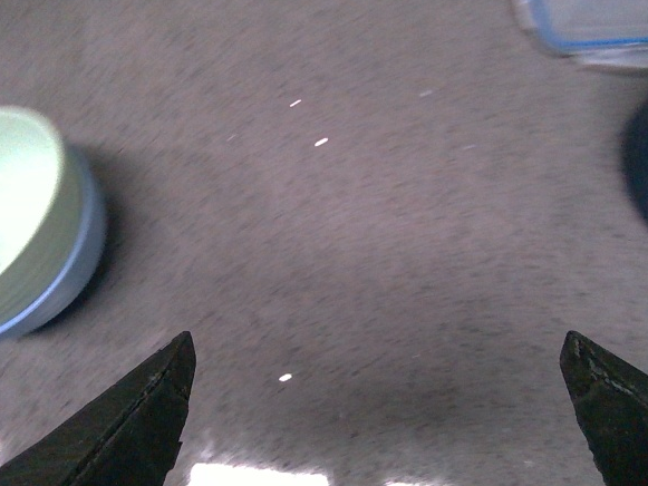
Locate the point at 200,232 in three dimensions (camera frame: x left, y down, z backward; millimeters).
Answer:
(80, -7, -289)

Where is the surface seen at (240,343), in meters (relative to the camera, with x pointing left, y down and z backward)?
(0.049, 0.059, -0.262)

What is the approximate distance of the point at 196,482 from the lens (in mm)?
238

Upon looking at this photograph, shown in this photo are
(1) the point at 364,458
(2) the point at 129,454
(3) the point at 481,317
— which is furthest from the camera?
(3) the point at 481,317

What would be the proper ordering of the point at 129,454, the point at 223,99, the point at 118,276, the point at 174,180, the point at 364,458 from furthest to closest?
the point at 223,99
the point at 174,180
the point at 118,276
the point at 364,458
the point at 129,454

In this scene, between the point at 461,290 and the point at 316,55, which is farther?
the point at 316,55

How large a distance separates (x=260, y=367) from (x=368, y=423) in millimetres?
68

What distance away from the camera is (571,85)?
0.310m

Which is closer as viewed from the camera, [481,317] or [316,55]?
[481,317]

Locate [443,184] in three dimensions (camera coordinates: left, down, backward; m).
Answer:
(-0.078, -0.038, -0.289)

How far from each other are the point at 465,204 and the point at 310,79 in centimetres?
14.6

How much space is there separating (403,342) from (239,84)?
0.219 m

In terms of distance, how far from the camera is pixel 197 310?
0.887ft

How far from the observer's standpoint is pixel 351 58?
33.2 centimetres

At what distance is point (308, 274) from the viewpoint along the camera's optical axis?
27.4 centimetres

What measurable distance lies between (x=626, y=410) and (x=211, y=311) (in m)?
0.227

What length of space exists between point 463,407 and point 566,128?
19.9 centimetres

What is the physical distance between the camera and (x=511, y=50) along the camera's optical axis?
32.4 centimetres

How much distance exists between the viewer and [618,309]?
0.256 meters

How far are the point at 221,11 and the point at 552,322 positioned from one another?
1.093 ft

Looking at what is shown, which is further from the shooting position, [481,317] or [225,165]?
[225,165]

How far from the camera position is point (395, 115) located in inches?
12.23

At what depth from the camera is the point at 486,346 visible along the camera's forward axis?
0.831ft
